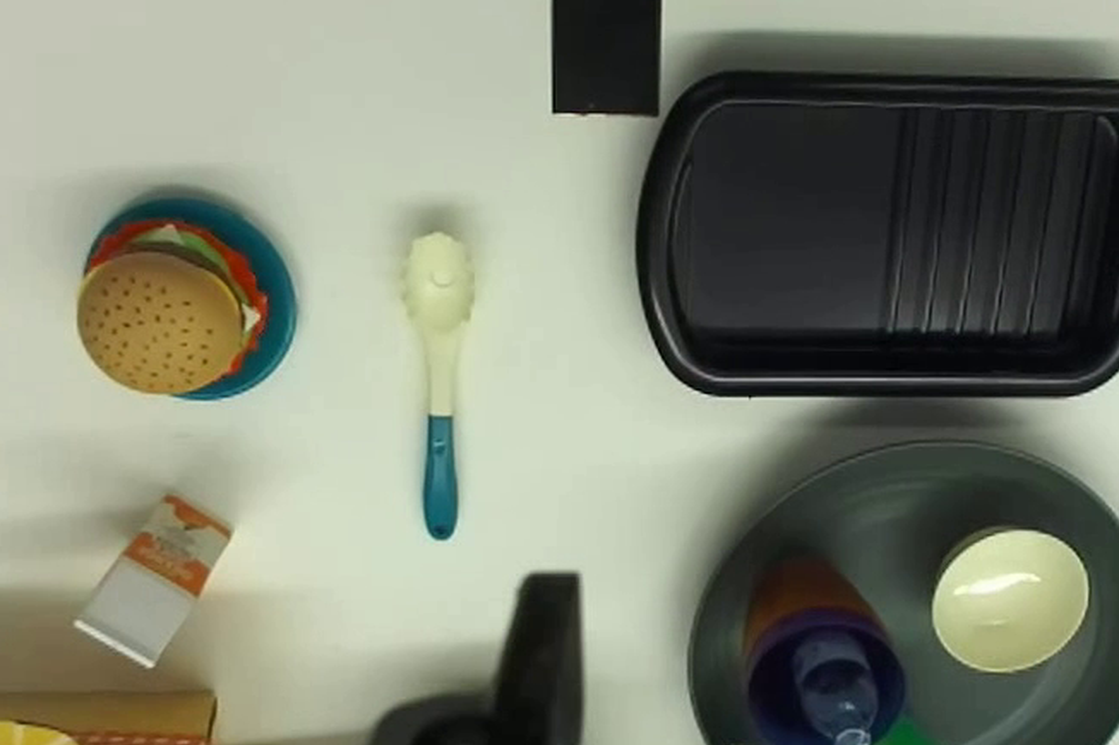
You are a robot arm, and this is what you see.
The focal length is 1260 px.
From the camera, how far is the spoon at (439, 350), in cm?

Maybe 61.6cm.

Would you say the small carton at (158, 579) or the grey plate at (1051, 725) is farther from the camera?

Probably the grey plate.

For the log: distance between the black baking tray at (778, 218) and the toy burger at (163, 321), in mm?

Approximately 285mm.

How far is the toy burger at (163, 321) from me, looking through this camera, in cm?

The camera is 54.5cm from the toy burger at (163, 321).

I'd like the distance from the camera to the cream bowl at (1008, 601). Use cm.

Approximately 65.7cm.

